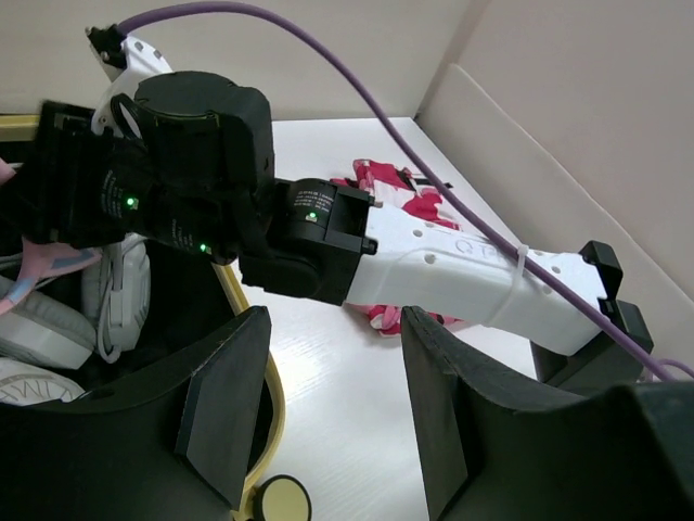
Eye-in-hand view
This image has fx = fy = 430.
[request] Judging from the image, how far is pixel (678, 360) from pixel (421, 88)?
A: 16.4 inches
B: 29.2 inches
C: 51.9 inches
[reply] B
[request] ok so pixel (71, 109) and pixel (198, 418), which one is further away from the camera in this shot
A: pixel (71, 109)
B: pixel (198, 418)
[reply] A
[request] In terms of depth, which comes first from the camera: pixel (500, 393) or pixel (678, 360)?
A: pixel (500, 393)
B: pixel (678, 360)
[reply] A
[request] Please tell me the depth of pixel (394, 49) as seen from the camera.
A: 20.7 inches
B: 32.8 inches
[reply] B
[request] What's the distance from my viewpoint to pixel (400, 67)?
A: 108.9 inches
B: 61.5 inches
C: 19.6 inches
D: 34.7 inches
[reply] D
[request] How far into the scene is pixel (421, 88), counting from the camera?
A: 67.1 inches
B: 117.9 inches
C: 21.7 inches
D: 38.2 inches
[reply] D
